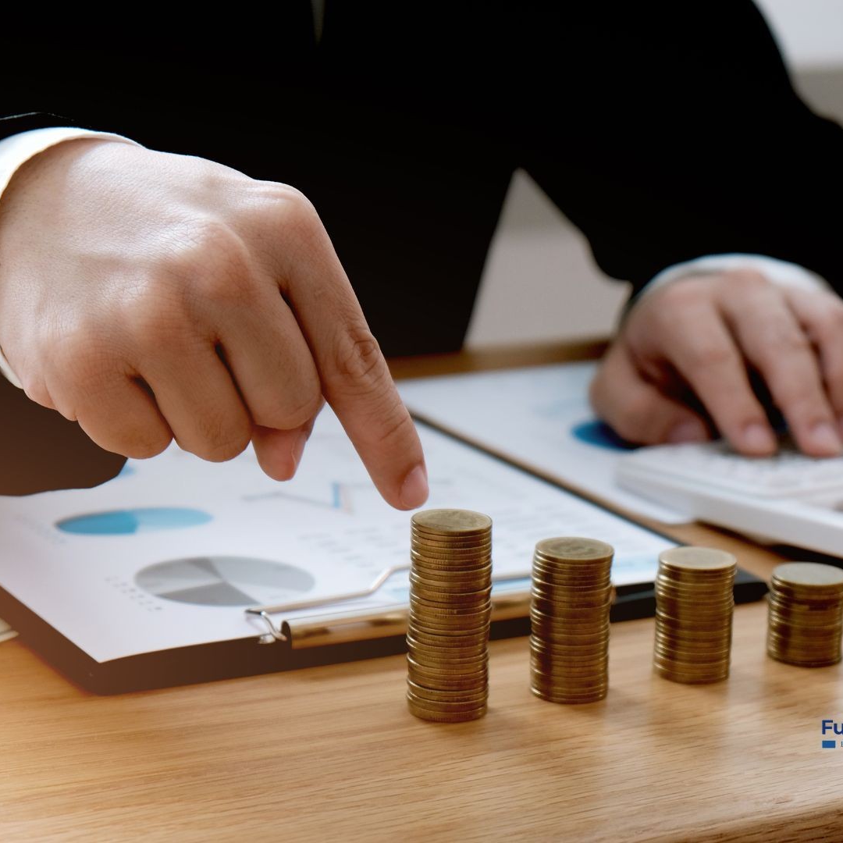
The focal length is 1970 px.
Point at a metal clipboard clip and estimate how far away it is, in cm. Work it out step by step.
Position in the image: (371, 613)
Endpoints: (247, 613), (529, 593)
Size in the image = √((529 - 247)² + (613 - 593)²) = 283 px
Actual size ≈ 9.4 cm
Depth = focal length · actual size / size in the image = 1970 · 9.4 / 283 = 65.4 cm
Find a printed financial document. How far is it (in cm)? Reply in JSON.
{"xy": [245, 542], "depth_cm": 73.0}
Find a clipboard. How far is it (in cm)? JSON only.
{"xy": [282, 636], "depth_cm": 64.8}
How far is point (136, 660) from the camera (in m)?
0.628
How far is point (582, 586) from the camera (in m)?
0.622
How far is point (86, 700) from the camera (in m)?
0.620
